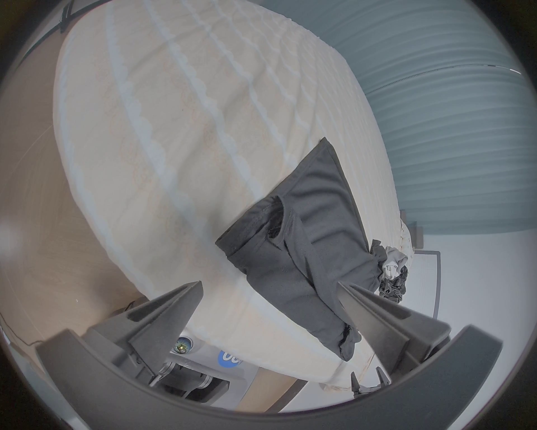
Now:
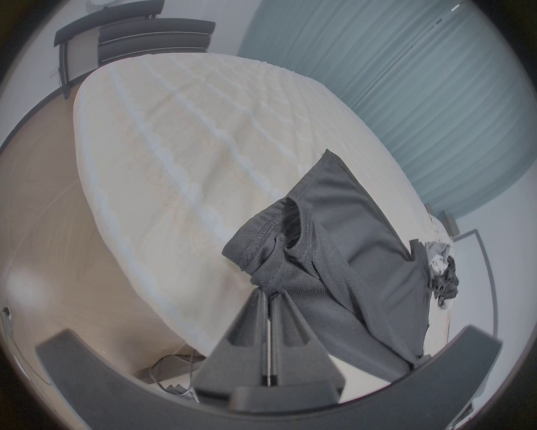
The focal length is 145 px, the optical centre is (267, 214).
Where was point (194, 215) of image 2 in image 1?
[167, 201]
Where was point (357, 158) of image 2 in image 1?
[350, 152]
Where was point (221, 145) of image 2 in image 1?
[206, 120]
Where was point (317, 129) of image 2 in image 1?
[320, 112]
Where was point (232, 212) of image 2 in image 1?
[205, 200]
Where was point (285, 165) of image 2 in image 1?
[271, 151]
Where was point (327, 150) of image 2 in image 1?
[324, 139]
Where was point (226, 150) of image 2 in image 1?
[210, 126]
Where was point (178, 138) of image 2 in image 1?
[159, 106]
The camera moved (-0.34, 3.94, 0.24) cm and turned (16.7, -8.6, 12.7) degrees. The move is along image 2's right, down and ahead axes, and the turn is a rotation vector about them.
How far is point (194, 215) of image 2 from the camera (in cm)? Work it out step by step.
Same point in image 1: (167, 201)
Lens distortion: too large to triangulate
Depth ≈ 11.8 cm
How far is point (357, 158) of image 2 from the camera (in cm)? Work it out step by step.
Same point in image 1: (350, 152)
Lens distortion: too large to triangulate
Depth ≈ 36.0 cm
